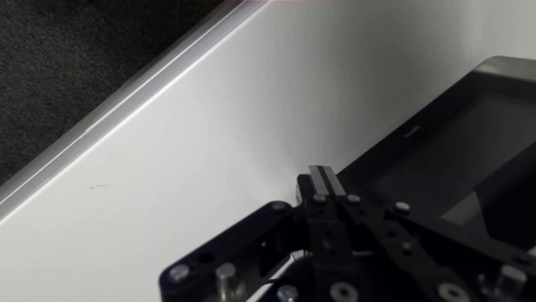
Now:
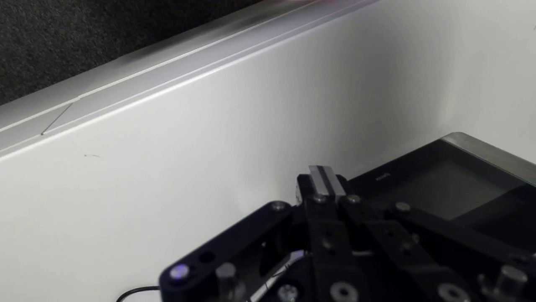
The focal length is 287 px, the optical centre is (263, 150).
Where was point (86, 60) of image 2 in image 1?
[98, 94]
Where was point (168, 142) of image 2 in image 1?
[169, 154]
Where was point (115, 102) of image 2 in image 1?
[109, 126]
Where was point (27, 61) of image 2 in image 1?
[48, 110]
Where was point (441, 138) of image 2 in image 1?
[474, 69]
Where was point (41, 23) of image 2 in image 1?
[49, 71]
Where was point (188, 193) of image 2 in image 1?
[207, 200]
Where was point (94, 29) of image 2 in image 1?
[96, 62]
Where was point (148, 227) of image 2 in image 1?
[177, 243]
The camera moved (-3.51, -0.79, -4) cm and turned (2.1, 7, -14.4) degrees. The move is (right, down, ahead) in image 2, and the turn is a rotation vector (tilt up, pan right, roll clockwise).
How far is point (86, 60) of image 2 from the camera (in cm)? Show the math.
Match in image 1: (98, 94)
Lens distortion: small
Without the rotation = (98, 94) rotated by (-2.1, -7, 14.4) degrees = (70, 54)
Parallax in x = 70 − 86 = -16 px
Pixels from centre = 70 − 263 = -193 px
Depth = (focal length × move right − pixels from centre × move ahead) ÷ parallax = (287 × (-3.51) − (-193) × (-4)) ÷ (-16) = (-1007.37 − 772) ÷ (-16) = -1779.37 ÷ (-16) = 111.2 cm
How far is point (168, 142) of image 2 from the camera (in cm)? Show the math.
Match in image 1: (169, 154)
Lens distortion: small
Without the rotation = (169, 154) rotated by (-2.1, -7, 14.4) degrees = (130, 136)
Parallax in x = 130 − 168 = -38 px
Pixels from centre = 130 − 263 = -133 px
Depth = (focal length × move right − pixels from centre × move ahead) ÷ parallax = (287 × (-3.51) − (-133) × (-4)) ÷ (-38) = (-1007.37 − 532) ÷ (-38) = -1539.37 ÷ (-38) = 40.5 cm
